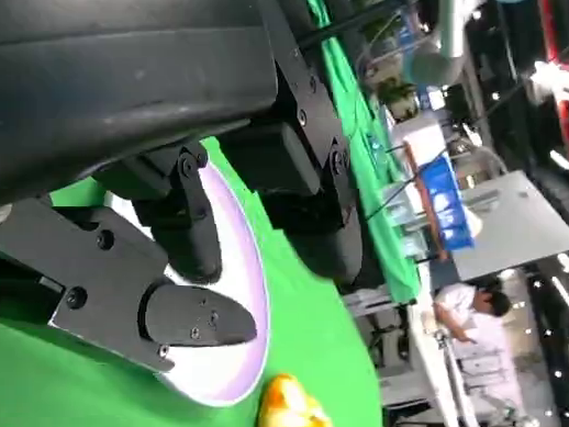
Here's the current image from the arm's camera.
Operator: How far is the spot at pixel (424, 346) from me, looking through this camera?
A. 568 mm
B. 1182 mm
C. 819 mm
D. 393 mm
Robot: B. 1182 mm
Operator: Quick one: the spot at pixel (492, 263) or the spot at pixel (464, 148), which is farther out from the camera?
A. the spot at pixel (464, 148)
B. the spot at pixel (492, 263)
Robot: A. the spot at pixel (464, 148)
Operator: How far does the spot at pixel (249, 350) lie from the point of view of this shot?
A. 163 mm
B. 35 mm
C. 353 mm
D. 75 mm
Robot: C. 353 mm
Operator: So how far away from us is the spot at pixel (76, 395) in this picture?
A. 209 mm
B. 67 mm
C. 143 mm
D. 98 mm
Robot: A. 209 mm
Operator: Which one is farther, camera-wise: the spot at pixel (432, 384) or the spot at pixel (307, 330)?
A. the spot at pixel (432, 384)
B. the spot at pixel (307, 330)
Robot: A. the spot at pixel (432, 384)
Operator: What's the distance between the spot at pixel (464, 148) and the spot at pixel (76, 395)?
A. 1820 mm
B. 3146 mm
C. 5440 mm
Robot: C. 5440 mm
